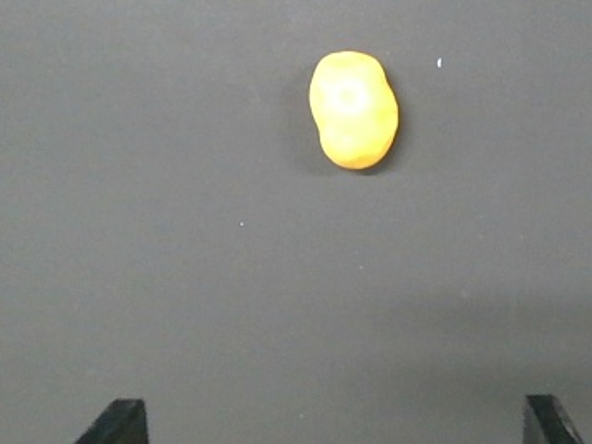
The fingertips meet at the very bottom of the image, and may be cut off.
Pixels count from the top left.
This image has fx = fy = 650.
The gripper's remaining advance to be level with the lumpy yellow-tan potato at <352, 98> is 34.0 centimetres.
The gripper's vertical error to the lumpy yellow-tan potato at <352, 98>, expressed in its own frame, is 10.8 centimetres up.
